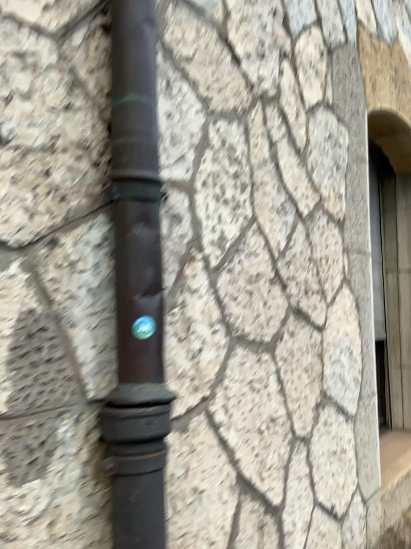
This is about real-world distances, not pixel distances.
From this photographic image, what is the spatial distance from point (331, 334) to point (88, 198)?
136 cm

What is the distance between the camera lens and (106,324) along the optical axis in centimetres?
116

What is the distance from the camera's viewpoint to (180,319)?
55.0 inches

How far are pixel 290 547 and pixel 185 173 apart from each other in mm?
1258

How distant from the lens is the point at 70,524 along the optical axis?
3.53 ft

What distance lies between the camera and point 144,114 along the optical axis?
3.78 feet

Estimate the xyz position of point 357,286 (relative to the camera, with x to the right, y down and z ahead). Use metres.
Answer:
(0.69, 0.05, 2.49)

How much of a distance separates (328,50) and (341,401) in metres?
1.50

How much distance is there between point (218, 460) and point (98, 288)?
640 mm

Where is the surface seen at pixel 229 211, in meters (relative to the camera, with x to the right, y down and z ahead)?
(0.07, -0.18, 1.61)

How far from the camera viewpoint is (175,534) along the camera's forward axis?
131 cm

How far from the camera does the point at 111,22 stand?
47.3 inches

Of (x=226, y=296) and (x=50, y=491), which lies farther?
(x=226, y=296)

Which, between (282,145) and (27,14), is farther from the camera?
(282,145)

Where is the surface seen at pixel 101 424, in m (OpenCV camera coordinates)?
(-0.21, 0.30, 1.11)

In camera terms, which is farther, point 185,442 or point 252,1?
point 252,1

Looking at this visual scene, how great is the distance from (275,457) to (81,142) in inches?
45.0

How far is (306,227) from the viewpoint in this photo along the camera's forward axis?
2.05 meters

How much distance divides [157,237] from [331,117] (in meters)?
1.49

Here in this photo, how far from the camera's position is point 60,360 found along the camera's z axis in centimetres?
107

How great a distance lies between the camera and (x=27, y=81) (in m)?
1.04

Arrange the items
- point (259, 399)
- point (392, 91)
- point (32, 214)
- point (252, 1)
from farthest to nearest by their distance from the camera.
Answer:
point (392, 91) > point (252, 1) > point (259, 399) > point (32, 214)

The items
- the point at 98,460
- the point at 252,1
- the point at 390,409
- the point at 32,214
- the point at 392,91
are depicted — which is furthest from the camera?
the point at 390,409
